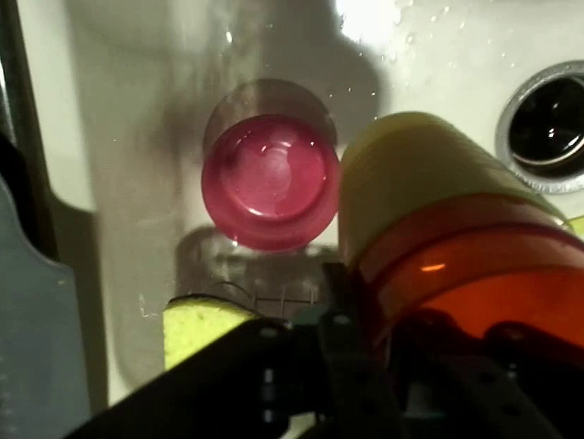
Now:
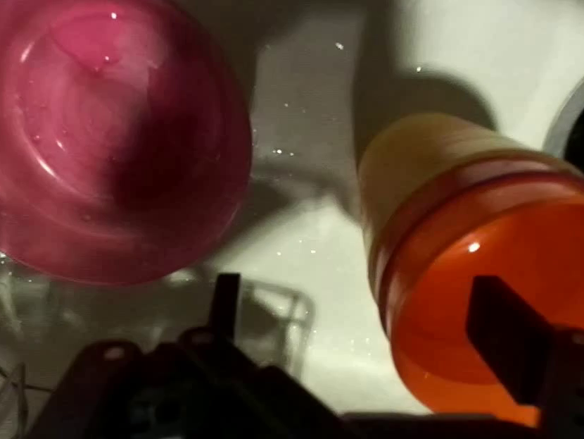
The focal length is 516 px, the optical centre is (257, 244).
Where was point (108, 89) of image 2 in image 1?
[268, 162]
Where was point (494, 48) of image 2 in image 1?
[455, 104]
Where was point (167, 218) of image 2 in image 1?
[305, 219]
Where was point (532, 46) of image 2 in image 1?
[474, 99]
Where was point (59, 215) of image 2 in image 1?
[251, 227]
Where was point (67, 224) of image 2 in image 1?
[255, 231]
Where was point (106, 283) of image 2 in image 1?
[283, 251]
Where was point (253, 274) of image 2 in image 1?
hidden
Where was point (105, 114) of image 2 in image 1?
[268, 173]
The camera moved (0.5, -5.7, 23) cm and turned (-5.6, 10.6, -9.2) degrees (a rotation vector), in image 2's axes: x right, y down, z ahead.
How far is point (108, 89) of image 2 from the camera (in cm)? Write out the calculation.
Same point in image 1: (268, 162)
Lens distortion: small
With the camera's turn undone = (268, 162) rotated by (5.6, -10.6, 9.2) degrees = (189, 103)
Shift in x = 189 - 108 = 81 px
Pixels from centre = 189 - 257 = -68 px
Depth = (focal length * move right - pixels from centre * move ahead) / shift = (516 * 0.5 - (-68) * 23) / 81 = (258 - (-1564)) / 81 = 1822 / 81 = 22.5 cm
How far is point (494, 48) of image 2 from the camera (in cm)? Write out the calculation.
Same point in image 1: (455, 104)
Lens distortion: small
With the camera's turn undone = (455, 104) rotated by (5.6, -10.6, 9.2) degrees = (379, 83)
Shift in x = 379 - 494 = -115 px
Pixels from centre = 379 - 257 = 122 px
Depth = (focal length * move right - pixels from centre * move ahead) / shift = (516 * 0.5 - 122 * 23) / (-115) = (258 - 2806) / (-115) = -2548 / (-115) = 22.2 cm
